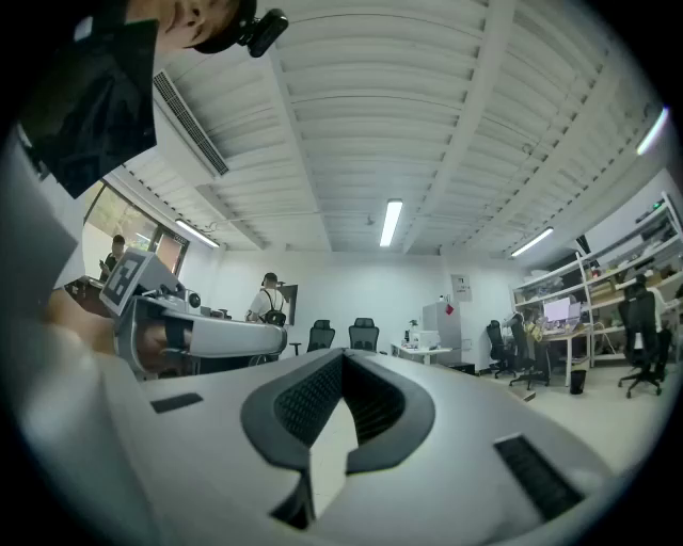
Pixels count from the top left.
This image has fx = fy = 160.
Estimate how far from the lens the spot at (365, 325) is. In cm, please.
260.8 cm
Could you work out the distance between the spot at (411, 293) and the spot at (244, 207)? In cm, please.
363.8 cm
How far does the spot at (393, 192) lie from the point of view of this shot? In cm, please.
211.0 cm
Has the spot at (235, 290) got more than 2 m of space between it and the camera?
Yes
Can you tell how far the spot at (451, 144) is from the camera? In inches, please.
49.0 in
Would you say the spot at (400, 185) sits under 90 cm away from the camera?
No
